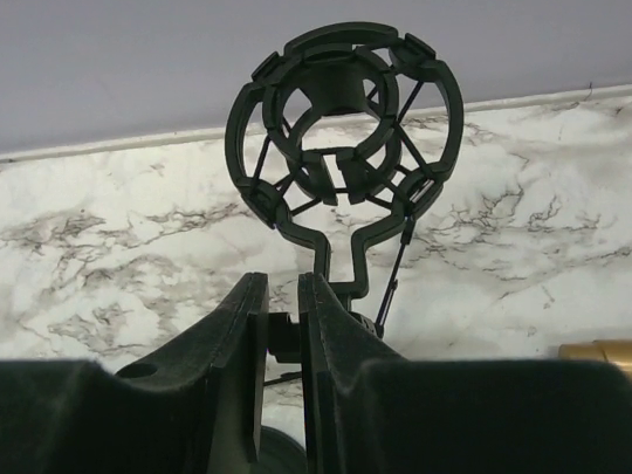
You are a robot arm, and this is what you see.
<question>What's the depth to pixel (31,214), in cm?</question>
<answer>Estimated at 41.9 cm.</answer>
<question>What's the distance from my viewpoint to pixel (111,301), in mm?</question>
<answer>Estimated at 379 mm.</answer>
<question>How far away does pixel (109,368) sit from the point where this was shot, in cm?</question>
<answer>Close to 36.1 cm.</answer>
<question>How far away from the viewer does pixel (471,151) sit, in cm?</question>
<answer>Looks like 37.4 cm.</answer>
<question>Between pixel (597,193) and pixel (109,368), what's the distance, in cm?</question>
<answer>Looks like 40.0 cm.</answer>
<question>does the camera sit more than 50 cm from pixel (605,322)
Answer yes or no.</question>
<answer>no</answer>
